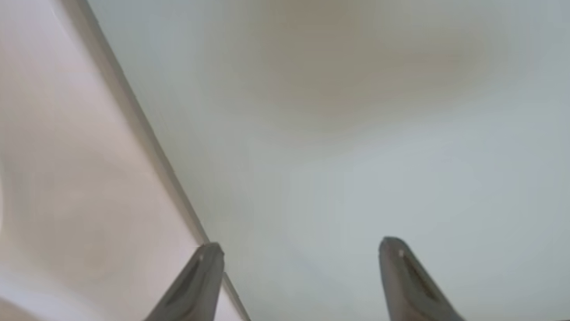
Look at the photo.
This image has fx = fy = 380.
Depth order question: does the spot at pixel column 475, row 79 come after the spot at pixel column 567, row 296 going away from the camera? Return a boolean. false
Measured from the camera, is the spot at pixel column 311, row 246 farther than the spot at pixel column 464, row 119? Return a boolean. true
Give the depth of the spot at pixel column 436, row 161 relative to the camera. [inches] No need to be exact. 9 inches
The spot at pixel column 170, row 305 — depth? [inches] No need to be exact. 3 inches
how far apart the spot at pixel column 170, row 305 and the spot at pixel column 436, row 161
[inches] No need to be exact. 7 inches
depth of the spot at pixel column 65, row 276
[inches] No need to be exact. 12 inches
